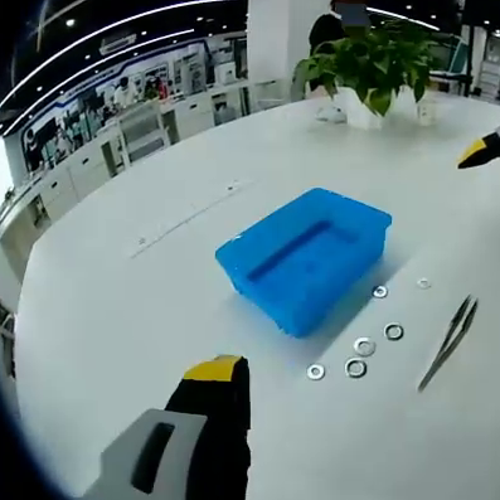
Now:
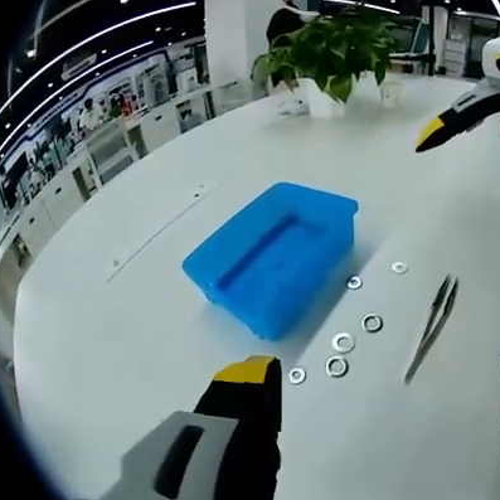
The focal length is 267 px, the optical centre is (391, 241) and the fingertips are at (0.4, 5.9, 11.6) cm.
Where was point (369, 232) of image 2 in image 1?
[399, 245]
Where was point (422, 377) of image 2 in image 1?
[435, 387]
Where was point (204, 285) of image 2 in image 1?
[235, 275]
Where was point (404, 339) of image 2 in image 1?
[422, 349]
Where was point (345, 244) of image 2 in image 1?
[375, 255]
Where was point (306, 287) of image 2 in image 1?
[334, 291]
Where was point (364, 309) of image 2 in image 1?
[387, 317]
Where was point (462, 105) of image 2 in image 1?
out of view
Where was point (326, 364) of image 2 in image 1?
[345, 365]
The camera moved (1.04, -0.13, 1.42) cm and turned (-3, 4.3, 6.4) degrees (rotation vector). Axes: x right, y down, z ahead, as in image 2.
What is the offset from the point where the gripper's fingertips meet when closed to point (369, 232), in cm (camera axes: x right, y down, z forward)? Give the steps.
Match in image 1: (399, 245)
Lens distortion: too large to triangulate
Estimated depth ≈ 33.1 cm
Right of the camera = (x − centre x) × depth ÷ focal length = (369 − 391) × 33.1 ÷ 267 = -2.7 cm
Down from the camera = (y − centre y) × depth ÷ focal length = (232 − 241) × 33.1 ÷ 267 = -1.1 cm
Offset = (right, down, depth) − fingertips = (-2.7, -1.1, 33.1) − (0.4, 5.9, 11.6) = (-3.1, -7.0, 21.5) cm
Between the fingers? no
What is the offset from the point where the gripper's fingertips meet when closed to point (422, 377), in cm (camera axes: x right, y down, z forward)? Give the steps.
Match in image 1: (435, 387)
Lens distortion: too large to triangulate
Estimated depth ≈ 19.9 cm
Right of the camera ≈ 2.5 cm
Down from the camera ≈ 11.3 cm
Offset = (right, down, depth) − fingertips = (2.5, 11.3, 19.9) − (0.4, 5.9, 11.6) = (2.1, 5.4, 8.3) cm
Between the fingers? no
